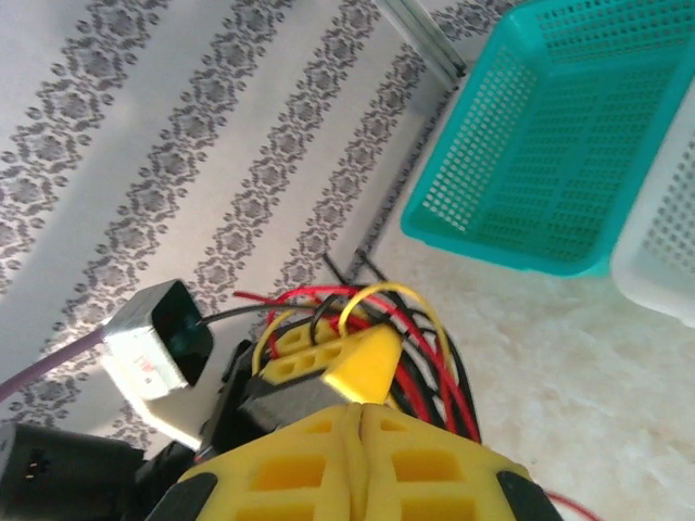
Q: Which object has the greater depth, the surface at column 230, row 254 or the surface at column 243, row 462?
A: The surface at column 230, row 254
Q: Which object has the greater depth, the surface at column 365, row 462 or the surface at column 224, row 253?
A: The surface at column 224, row 253
Q: Which object has the greater depth, the surface at column 599, row 131 or the surface at column 388, row 297?
A: The surface at column 599, row 131
